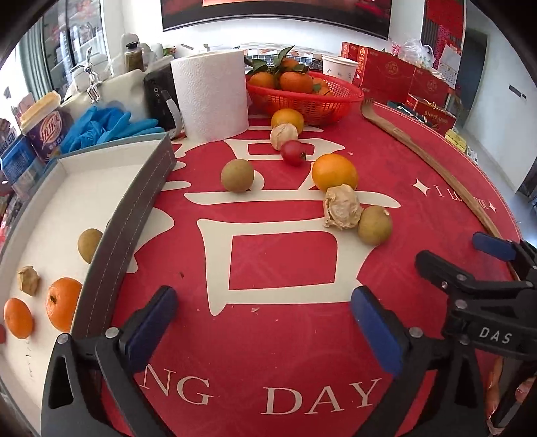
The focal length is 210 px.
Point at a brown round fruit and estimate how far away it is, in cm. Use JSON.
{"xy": [89, 245], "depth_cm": 10.4}
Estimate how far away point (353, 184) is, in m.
0.143
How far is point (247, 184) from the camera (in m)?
0.153
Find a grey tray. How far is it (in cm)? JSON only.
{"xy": [134, 208], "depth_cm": 12.5}
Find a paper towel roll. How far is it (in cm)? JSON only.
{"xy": [211, 94], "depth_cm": 16.8}
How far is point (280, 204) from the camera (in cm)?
15.5
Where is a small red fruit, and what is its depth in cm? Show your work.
Position in the image: (293, 153)
Opposite edges: (283, 160), (304, 146)
Apparent span = √((304 − 283)² + (160 − 146)²) = 25 px
Physical span ≈ 2.2 cm
Distance from the camera = focal length × physical span / apparent span = 210 × 2.2 / 25 = 18.5 cm
